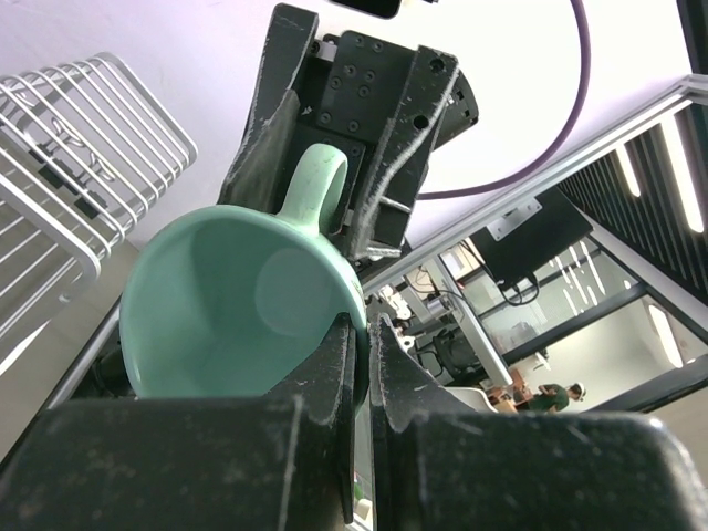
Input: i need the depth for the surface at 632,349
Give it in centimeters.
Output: around 372.5 cm
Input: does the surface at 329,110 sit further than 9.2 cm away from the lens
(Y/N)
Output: Y
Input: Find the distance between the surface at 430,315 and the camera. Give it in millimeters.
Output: around 1083 mm
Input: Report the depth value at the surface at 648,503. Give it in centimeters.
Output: around 2.9 cm
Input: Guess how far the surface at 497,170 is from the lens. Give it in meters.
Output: around 0.753 m
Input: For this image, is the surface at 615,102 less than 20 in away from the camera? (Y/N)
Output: N
